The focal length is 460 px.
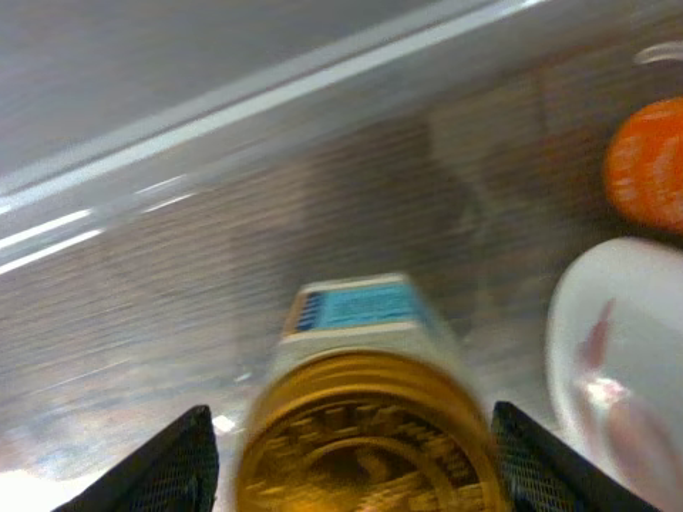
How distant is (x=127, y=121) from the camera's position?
0.107 m

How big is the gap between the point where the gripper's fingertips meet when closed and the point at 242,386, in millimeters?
40

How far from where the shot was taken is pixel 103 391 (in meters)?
0.124

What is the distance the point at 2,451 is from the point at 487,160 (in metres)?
0.151

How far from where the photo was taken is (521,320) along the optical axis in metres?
0.115

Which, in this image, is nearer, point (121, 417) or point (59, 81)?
point (59, 81)

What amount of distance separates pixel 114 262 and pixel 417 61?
8.6 cm

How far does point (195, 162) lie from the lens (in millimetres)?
108

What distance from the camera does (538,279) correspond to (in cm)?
11.3

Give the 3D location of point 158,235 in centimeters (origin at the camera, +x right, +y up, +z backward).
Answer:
(-4.4, 0.5, -11.3)

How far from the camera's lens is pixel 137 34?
102mm

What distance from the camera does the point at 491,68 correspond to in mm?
101

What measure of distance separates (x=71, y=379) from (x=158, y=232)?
48 mm

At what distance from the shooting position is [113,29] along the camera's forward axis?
102 mm

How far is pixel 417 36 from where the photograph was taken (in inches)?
3.93

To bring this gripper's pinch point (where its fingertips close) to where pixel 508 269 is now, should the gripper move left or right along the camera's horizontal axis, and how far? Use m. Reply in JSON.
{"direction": "right", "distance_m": 0.038}

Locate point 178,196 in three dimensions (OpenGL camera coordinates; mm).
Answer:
(-38, 14, -110)

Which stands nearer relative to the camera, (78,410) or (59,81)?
(59,81)

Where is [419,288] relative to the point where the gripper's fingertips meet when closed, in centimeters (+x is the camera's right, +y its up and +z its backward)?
(1.7, 2.6, -1.9)

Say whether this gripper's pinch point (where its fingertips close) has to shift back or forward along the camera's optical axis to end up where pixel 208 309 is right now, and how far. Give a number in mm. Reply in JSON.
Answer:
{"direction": "forward", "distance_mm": 22}

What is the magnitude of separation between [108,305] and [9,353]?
0.031 metres

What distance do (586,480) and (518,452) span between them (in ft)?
0.054

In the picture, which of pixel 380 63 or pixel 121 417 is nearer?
pixel 380 63

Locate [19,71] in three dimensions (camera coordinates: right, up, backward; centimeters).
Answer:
(-7.2, 4.1, -10.5)
